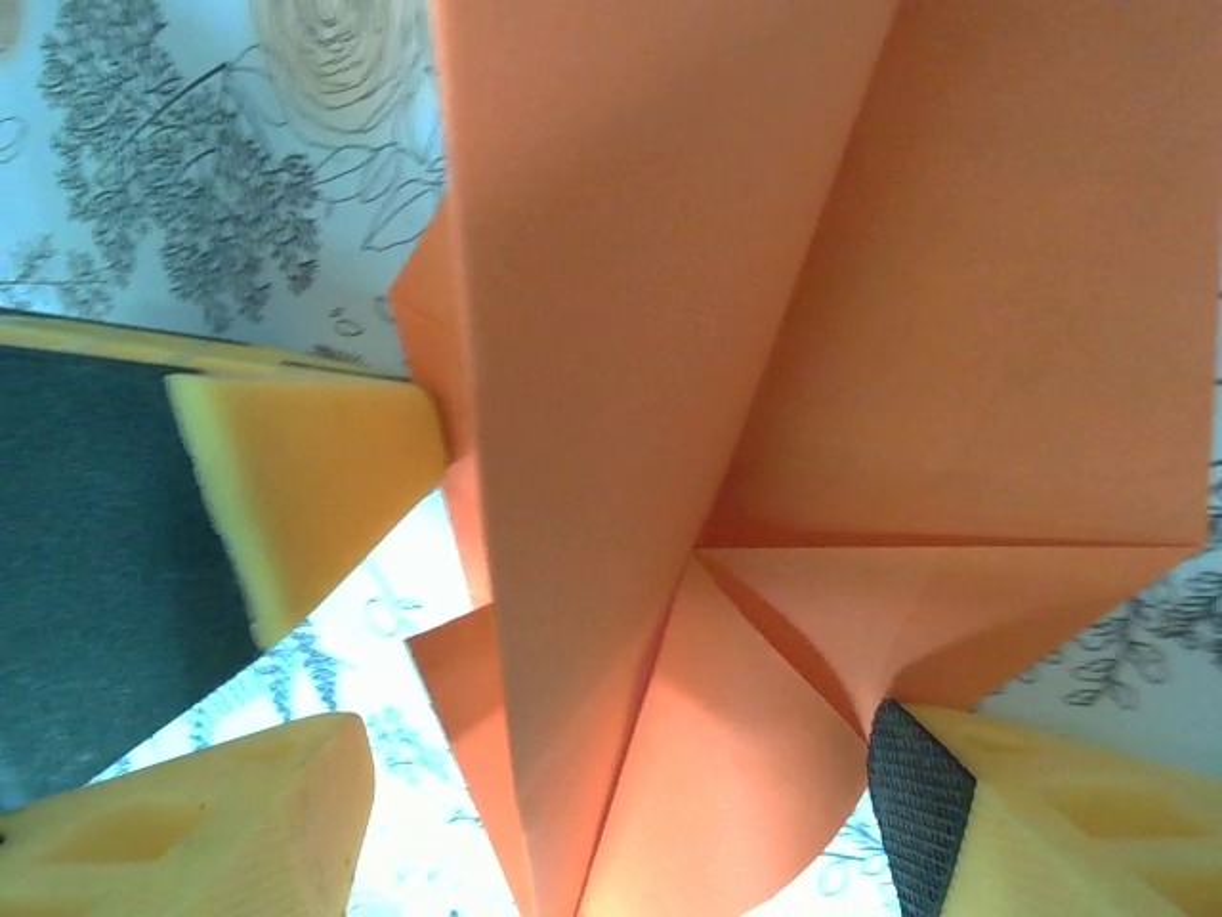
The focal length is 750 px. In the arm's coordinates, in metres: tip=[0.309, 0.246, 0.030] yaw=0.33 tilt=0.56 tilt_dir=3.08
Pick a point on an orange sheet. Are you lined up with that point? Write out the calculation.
Orange sheet: pixel (812, 295)
Going straight down, the gripper lands at: (670, 695)
Offset right in the image ≈ 0.015 m
Offset up in the image ≈ 0.054 m
Image right, in the arm's axes = (cos(yaw), sin(yaw)) = (cos(0.33), sin(0.33)) = (0.946, 0.324)
Image up, in the arm's axes = (-sin(yaw), cos(yaw)) = (-0.324, 0.946)
Move = offset right × image right + offset up × image up = 0.015 × (0.946, 0.324) + 0.054 × (-0.324, 0.946) = (-0.003, 0.056) m
New position = tip + move = (0.309, 0.246) + (-0.003, 0.056) = (0.306, 0.302) m
Length of the move = √((-0.003)² + 0.056²) = 0.056 m
Lined up (within 0.02 m)? 0.056 ≥ 0.02, so no
